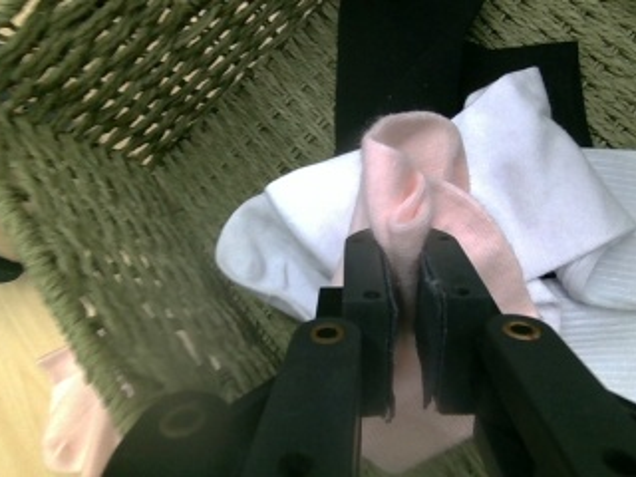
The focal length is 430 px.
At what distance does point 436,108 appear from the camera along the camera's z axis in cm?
19.0

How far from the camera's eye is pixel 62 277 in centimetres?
13.7

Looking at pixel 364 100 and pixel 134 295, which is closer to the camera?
pixel 134 295

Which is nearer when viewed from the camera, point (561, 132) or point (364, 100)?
point (561, 132)

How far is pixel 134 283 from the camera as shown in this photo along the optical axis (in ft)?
0.548

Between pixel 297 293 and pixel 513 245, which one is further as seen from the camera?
pixel 297 293

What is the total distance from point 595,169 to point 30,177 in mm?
215

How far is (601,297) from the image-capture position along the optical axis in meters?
0.159

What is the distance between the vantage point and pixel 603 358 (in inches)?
6.48

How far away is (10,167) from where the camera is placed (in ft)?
0.521

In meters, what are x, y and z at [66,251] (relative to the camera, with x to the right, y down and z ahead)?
(-0.081, 0.004, 0.148)

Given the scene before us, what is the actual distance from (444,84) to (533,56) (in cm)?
4.6

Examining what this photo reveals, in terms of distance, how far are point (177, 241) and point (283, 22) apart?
131 mm

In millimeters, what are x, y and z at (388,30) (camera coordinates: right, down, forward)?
(36, -106, 216)

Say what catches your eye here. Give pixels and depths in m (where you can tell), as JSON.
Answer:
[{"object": "black sock", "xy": [396, 60], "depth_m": 0.211}, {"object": "pink sock", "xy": [406, 169]}]

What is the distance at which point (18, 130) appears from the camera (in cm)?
18.3

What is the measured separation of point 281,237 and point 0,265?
0.194 meters

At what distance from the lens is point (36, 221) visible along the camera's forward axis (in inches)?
5.83
